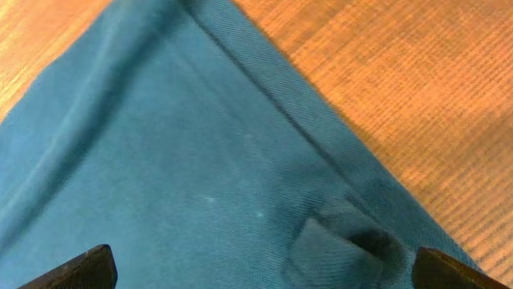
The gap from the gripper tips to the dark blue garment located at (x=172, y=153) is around 9.6 cm.
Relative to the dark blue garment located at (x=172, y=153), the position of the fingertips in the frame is lower.
